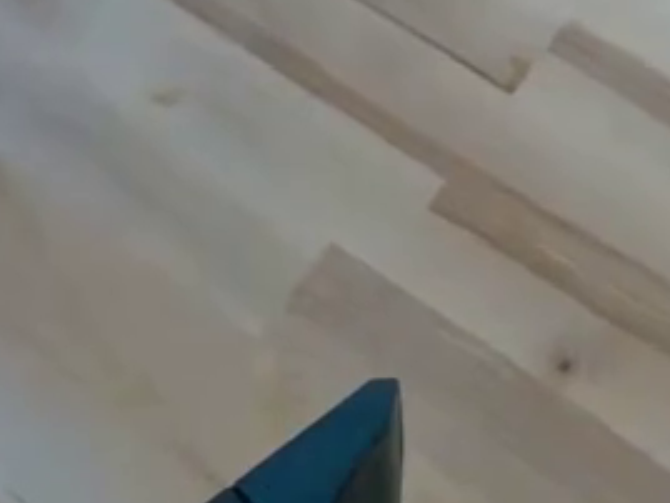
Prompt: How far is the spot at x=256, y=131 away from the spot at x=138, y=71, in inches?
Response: Approx. 2.1 inches.

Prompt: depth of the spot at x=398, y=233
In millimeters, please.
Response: Approx. 299 millimeters.

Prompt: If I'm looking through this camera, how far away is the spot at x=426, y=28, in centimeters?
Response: Approx. 32.5 centimeters.

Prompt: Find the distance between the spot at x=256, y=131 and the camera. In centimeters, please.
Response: Approx. 31.9 centimeters.

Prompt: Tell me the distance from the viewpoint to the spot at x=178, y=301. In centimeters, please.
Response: Approx. 30.0 centimeters.

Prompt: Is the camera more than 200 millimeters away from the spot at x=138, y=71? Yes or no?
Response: Yes.

